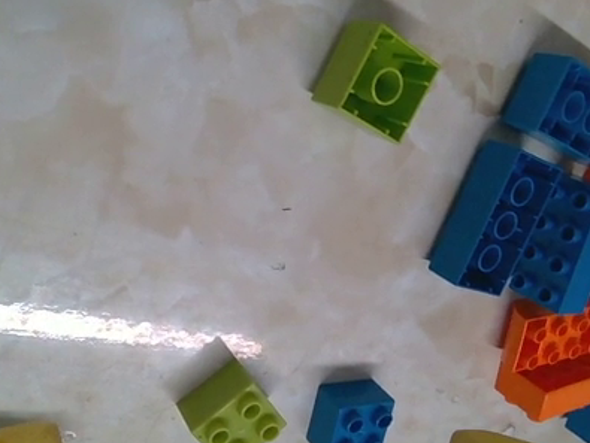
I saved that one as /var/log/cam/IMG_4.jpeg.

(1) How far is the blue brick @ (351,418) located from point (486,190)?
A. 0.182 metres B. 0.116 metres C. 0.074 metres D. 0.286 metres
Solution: B
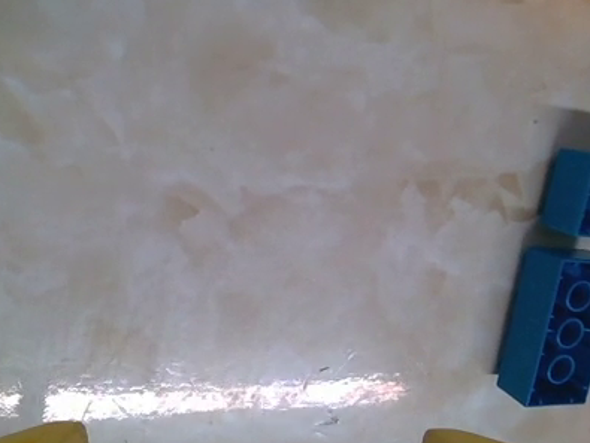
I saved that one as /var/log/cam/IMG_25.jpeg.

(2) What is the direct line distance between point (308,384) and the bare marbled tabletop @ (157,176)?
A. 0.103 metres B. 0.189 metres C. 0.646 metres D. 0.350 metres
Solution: A
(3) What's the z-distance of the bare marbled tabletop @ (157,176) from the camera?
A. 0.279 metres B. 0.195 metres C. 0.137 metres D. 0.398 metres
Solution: B
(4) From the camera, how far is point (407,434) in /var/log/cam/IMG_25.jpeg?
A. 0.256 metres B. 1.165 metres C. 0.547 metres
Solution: A
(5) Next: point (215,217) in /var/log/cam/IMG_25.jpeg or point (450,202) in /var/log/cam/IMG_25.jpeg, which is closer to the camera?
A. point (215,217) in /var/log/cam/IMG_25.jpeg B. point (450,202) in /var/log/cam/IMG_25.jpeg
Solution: A
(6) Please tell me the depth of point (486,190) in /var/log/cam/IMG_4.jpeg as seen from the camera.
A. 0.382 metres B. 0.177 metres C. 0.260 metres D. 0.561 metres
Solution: C
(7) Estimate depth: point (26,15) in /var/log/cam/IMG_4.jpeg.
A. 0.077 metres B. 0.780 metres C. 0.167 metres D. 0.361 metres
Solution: C
